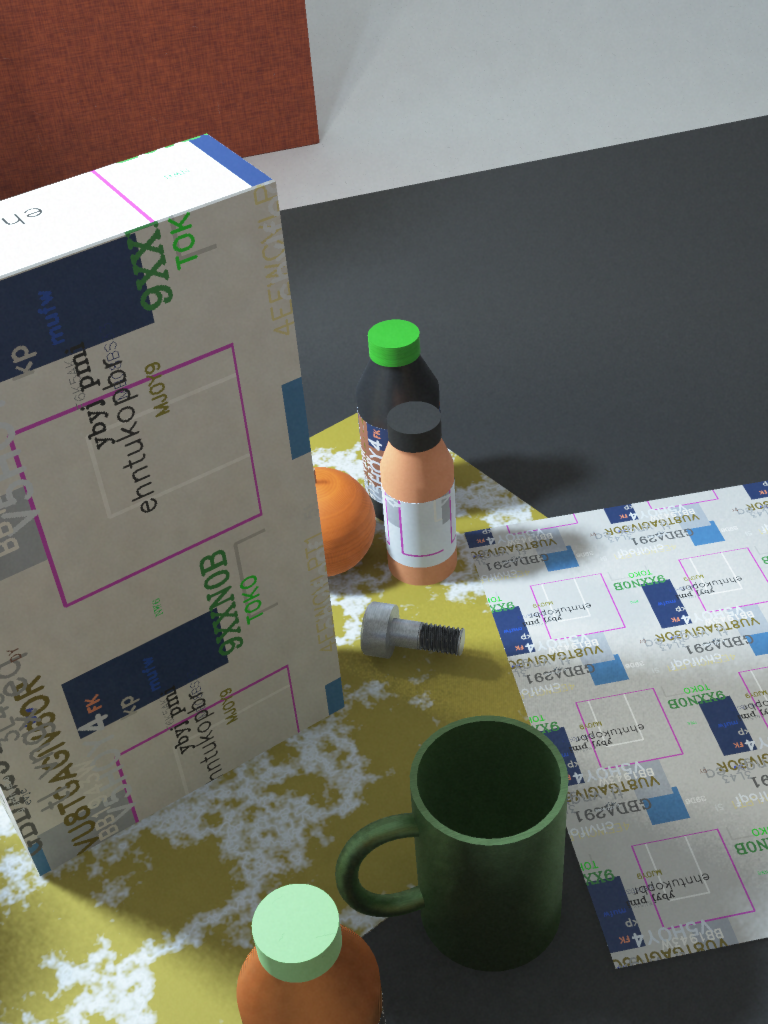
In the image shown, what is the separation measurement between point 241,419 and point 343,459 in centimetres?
31.4

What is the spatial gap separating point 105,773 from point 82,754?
0.021m

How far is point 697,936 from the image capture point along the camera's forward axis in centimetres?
56.0

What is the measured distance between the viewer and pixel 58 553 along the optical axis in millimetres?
506

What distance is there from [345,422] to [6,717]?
387 millimetres

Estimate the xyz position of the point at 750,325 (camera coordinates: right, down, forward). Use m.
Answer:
(0.274, -0.139, 0.927)

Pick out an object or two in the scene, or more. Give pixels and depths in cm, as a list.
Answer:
- bottle (418, 496): 69.4 cm
- bolt (404, 633): 68.4 cm

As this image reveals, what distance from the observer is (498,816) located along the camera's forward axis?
58.2cm

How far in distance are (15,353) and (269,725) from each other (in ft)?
0.885

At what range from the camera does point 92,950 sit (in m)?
0.575

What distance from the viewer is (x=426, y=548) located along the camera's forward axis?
721 millimetres

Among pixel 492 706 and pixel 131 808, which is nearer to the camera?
pixel 131 808

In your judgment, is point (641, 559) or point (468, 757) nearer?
point (468, 757)

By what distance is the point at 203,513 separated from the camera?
1.771ft

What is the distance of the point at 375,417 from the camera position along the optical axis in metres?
0.732

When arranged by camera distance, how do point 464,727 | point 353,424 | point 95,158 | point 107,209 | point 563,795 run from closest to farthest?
point 107,209, point 563,795, point 464,727, point 353,424, point 95,158

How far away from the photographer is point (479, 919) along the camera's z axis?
527mm

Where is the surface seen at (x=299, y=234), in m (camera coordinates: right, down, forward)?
(-0.073, -0.241, 1.076)
